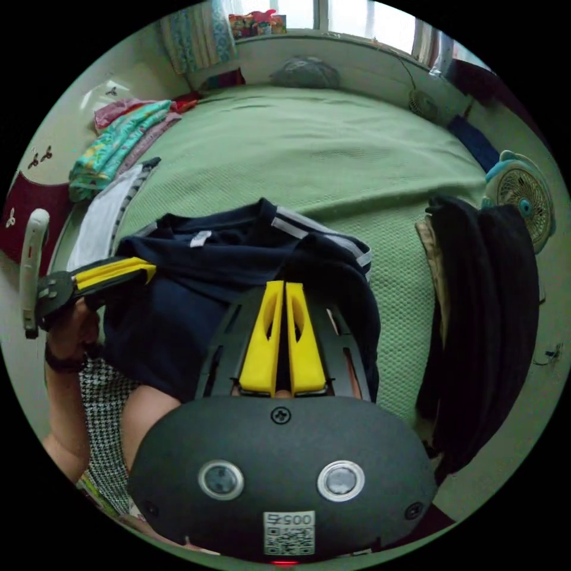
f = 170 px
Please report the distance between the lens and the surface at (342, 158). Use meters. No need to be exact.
0.27
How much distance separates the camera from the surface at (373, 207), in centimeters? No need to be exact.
22
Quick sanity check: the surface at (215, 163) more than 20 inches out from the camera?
No.
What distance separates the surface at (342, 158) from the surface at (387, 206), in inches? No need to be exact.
6
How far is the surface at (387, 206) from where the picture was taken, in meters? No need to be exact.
0.22
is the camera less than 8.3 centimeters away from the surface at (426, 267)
No.
